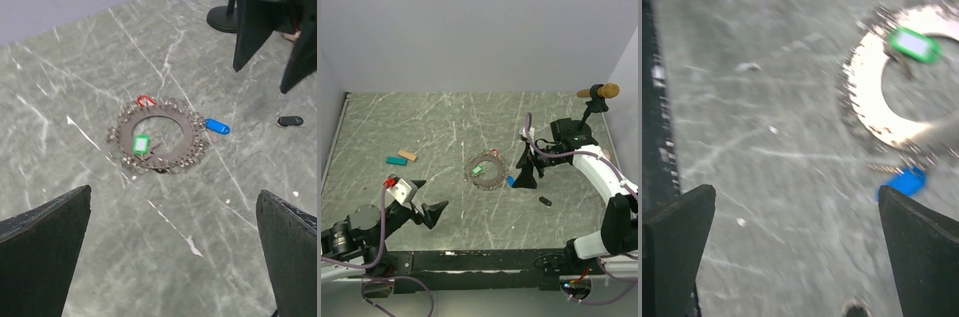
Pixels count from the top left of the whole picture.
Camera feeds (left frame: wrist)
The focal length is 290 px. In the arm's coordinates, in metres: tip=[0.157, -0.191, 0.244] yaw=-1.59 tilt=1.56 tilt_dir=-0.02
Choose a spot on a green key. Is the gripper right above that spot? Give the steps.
Green key: pixel (140, 144)
Spot straight below the gripper: (164, 299)
Error right in the image ≈ -0.049 m
Error up in the image ≈ 0.224 m
Image right, in the arm's axes = (cos(yaw), sin(yaw)) = (cos(-1.59), sin(-1.59)) = (-0.019, -1.000)
Image up, in the arm's axes = (-sin(yaw), cos(yaw)) = (1.000, -0.019)
Move = error right · image right + error up · image up = -0.049 · (-0.019, -1.000) + 0.224 · (1.000, -0.019) = (0.225, 0.045) m
New position = tip + move = (0.157, -0.191) + (0.225, 0.045) = (0.382, -0.146) m
Distance to move = √(0.225² + 0.045²) = 0.229 m
Lined up (within 0.02 m)? 0.229 ≥ 0.02, so no
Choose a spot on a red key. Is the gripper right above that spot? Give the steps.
Red key: pixel (145, 100)
Spot straight below the gripper: (164, 299)
Error right in the image ≈ -0.051 m
Error up in the image ≈ 0.330 m
Image right, in the arm's axes = (cos(yaw), sin(yaw)) = (cos(-1.59), sin(-1.59)) = (-0.019, -1.000)
Image up, in the arm's axes = (-sin(yaw), cos(yaw)) = (1.000, -0.019)
Move = error right · image right + error up · image up = -0.051 · (-0.019, -1.000) + 0.330 · (1.000, -0.019) = (0.331, 0.045) m
New position = tip + move = (0.157, -0.191) + (0.331, 0.045) = (0.488, -0.146) m
Distance to move = √(0.331² + 0.045²) = 0.334 m
Lined up (within 0.02 m)? 0.334 ≥ 0.02, so no
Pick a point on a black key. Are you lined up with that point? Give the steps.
Black key: pixel (290, 121)
Spot straight below the gripper: (164, 299)
Error right in the image ≈ 0.211 m
Error up in the image ≈ 0.296 m
Image right, in the arm's axes = (cos(yaw), sin(yaw)) = (cos(-1.59), sin(-1.59)) = (-0.019, -1.000)
Image up, in the arm's axes = (-sin(yaw), cos(yaw)) = (1.000, -0.019)
Move = error right · image right + error up · image up = 0.211 · (-0.019, -1.000) + 0.296 · (1.000, -0.019) = (0.292, -0.217) m
New position = tip + move = (0.157, -0.191) + (0.292, -0.217) = (0.449, -0.408) m
Distance to move = √(0.292² + (-0.217)²) = 0.364 m
Lined up (within 0.02 m)? 0.364 ≥ 0.02, so no
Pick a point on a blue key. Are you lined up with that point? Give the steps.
Blue key: pixel (217, 126)
Spot straight below the gripper: (164, 299)
Error right in the image ≈ 0.077 m
Error up in the image ≈ 0.275 m
Image right, in the arm's axes = (cos(yaw), sin(yaw)) = (cos(-1.59), sin(-1.59)) = (-0.019, -1.000)
Image up, in the arm's axes = (-sin(yaw), cos(yaw)) = (1.000, -0.019)
Move = error right · image right + error up · image up = 0.077 · (-0.019, -1.000) + 0.275 · (1.000, -0.019) = (0.274, -0.082) m
New position = tip + move = (0.157, -0.191) + (0.274, -0.082) = (0.431, -0.273) m
Distance to move = √(0.274² + (-0.082)²) = 0.286 m
Lined up (within 0.02 m)? 0.286 ≥ 0.02, so no
